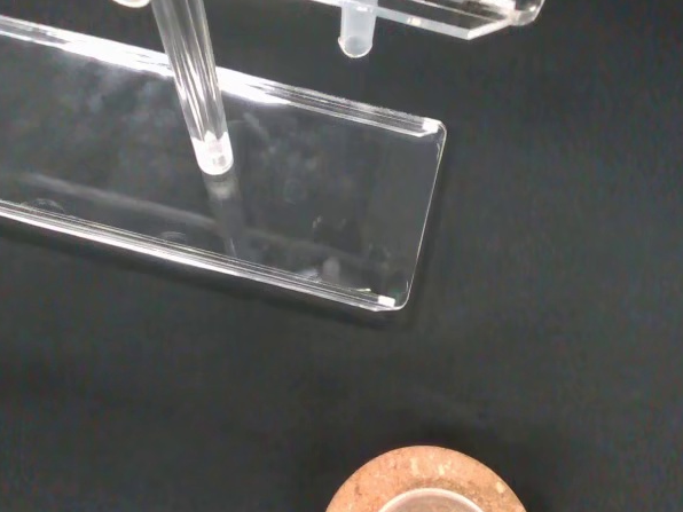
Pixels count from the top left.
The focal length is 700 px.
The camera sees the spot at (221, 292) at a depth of 30 centimetres.
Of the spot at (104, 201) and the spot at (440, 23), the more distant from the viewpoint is the spot at (104, 201).
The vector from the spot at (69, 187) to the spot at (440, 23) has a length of 22 centimetres.
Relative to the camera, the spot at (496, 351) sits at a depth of 30 centimetres.
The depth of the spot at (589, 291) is 31 centimetres.
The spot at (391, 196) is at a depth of 32 centimetres.
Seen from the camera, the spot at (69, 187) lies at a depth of 31 centimetres.
